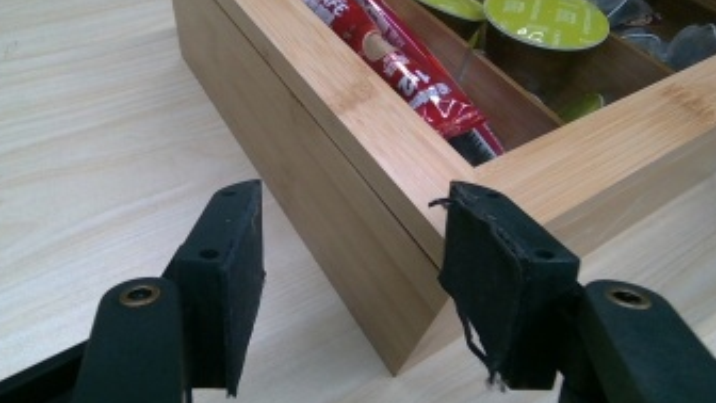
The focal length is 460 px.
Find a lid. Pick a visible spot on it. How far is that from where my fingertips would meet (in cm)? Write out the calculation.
Where the fingertips would meet: pixel (357, 227), depth: about 11.4 cm
Lid: pixel (542, 15), depth: about 19.9 cm
Ahead = object depth - fingertip depth = 19.9 - 11.4 = 8.5 cm
Right of the fingertips: about 8.8 cm
Down from the fingertips: about -8.6 cm
Straight-line distance = sqrt(ahead^2 + right^2 + down^2) = sqrt(8.5^2 + 8.8^2 + (-8.6)^2) = 15.0 cm
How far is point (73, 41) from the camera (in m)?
0.296
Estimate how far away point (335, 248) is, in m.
0.184
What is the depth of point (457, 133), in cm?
15.9
